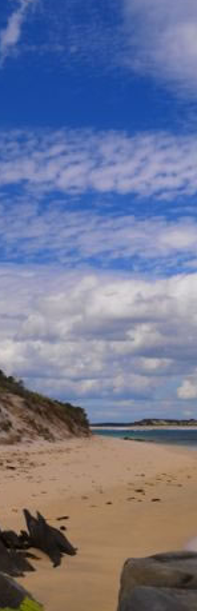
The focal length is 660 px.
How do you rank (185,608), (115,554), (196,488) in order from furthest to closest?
(196,488)
(115,554)
(185,608)

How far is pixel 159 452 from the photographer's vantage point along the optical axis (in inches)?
1687

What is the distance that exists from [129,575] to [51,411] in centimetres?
4060

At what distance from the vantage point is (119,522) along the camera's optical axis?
46.4 feet

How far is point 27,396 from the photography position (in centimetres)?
4546

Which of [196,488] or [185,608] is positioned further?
[196,488]

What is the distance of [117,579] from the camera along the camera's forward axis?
8311 millimetres

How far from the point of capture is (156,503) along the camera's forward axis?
58.8 feet

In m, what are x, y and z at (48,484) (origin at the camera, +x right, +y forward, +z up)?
(-1.57, 20.14, -5.70)

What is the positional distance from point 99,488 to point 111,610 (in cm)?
1400

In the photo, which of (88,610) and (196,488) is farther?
(196,488)

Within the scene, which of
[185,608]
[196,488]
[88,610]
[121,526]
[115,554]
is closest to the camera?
[185,608]

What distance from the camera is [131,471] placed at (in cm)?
2751

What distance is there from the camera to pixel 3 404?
1569 inches

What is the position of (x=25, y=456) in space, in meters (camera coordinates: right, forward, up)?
(-3.38, 30.14, -7.19)

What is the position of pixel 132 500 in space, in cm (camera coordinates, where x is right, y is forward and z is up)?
(95, 1796, -556)

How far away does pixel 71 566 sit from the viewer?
9053 millimetres

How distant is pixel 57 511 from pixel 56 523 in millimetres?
1841

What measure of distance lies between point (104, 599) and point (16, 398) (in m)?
36.5

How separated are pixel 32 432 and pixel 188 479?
15.7 metres

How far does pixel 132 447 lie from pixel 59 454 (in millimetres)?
12946

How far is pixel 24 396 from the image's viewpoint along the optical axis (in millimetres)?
44995
